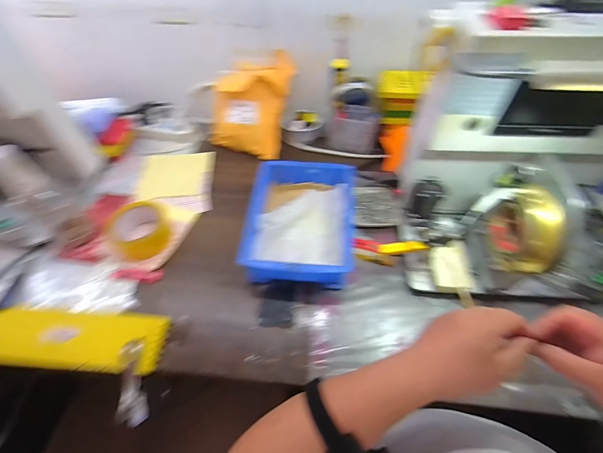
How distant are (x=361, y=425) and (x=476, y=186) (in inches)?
16.13

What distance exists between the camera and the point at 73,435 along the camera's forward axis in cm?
87.6

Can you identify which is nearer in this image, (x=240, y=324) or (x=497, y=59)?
(x=497, y=59)

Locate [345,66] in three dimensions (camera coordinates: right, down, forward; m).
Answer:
(0.086, -0.310, 0.585)

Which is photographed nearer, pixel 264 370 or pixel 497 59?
pixel 497 59

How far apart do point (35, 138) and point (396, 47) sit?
0.698 m

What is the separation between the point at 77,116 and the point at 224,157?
305 millimetres

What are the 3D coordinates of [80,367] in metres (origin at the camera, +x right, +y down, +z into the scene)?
(-0.325, 0.207, 0.443)

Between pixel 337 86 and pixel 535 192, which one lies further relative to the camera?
pixel 337 86

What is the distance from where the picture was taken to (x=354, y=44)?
62.1 centimetres

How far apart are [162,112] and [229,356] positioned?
624mm

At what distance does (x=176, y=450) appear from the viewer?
3.365ft

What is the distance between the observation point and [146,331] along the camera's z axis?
1.565 feet

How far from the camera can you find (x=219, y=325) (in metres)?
0.505

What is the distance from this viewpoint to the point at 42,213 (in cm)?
55.9

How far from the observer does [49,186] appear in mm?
509

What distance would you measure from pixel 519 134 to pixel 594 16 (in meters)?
0.131

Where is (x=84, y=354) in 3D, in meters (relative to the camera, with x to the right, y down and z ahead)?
(-0.326, 0.192, 0.454)

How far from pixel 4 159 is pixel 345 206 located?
545 millimetres

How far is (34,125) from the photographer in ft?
1.788

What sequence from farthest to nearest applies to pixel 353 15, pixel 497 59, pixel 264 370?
pixel 353 15 > pixel 264 370 > pixel 497 59

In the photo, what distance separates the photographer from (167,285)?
1.758 ft

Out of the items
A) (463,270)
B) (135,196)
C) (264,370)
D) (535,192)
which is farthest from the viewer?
(135,196)
